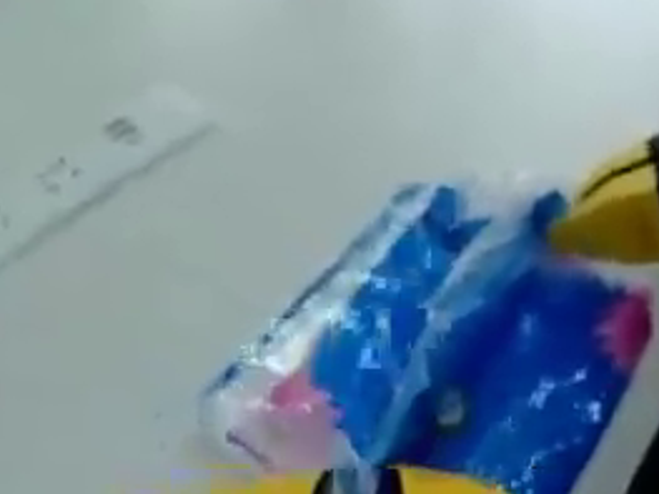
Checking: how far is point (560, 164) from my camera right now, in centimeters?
24.2
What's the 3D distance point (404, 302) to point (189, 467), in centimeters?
8.4
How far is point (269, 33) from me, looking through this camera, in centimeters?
33.1
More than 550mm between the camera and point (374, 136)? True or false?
False
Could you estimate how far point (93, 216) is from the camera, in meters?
0.219
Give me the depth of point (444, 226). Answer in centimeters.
18.2
